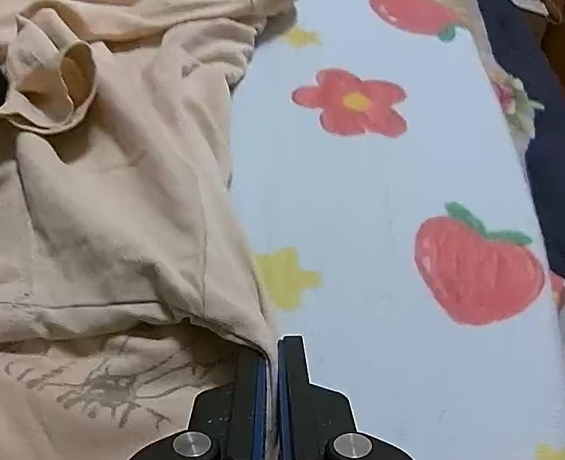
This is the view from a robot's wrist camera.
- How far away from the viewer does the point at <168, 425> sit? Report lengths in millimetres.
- about 111 millimeters
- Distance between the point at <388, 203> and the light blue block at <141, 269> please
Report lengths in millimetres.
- not found
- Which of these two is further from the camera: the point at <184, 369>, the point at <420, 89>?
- the point at <420, 89>
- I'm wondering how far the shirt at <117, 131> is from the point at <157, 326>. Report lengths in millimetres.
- about 74 millimeters
